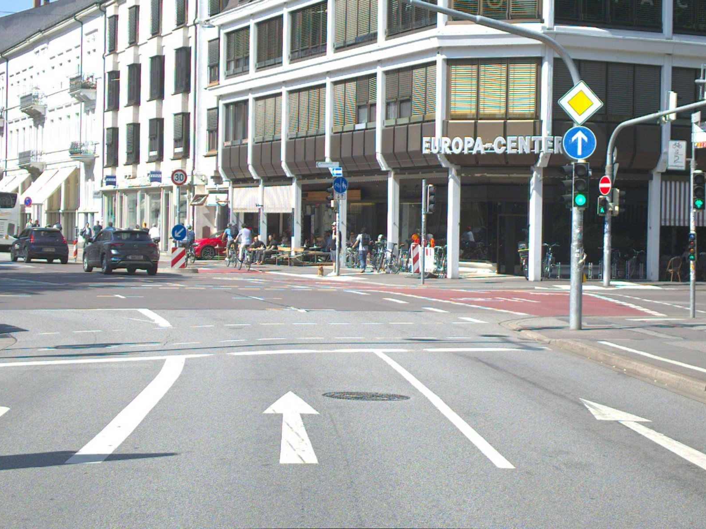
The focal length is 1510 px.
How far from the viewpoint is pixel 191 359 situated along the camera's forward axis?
1969cm

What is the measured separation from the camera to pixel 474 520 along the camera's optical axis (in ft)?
27.3

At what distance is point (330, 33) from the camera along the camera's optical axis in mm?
60692

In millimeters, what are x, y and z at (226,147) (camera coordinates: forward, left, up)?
(73074, 6145, 5602)

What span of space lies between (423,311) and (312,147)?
1215 inches

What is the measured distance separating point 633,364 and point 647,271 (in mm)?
35513

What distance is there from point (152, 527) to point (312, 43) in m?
55.3

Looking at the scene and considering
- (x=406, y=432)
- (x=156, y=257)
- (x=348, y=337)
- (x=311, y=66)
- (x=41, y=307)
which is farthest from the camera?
(x=311, y=66)

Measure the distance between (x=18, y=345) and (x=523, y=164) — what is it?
1169 inches

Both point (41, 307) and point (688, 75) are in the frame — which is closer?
point (41, 307)

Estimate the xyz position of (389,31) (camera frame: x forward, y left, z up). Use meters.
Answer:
(55.05, -1.34, 8.45)

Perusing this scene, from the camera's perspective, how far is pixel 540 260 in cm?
4987

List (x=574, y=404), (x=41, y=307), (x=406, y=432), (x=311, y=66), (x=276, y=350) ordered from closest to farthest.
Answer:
1. (x=406, y=432)
2. (x=574, y=404)
3. (x=276, y=350)
4. (x=41, y=307)
5. (x=311, y=66)

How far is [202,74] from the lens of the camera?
77.6 m

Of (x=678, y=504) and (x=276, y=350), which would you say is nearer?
(x=678, y=504)

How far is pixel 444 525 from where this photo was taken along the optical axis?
8206 mm

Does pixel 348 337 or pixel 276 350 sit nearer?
pixel 276 350

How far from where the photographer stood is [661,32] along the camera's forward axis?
5060cm

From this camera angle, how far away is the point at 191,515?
326 inches

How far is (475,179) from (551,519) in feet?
140

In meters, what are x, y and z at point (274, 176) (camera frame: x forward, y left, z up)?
(66.97, 3.48, 3.88)

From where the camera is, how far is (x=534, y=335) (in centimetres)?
2662

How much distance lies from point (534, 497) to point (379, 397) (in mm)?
5739
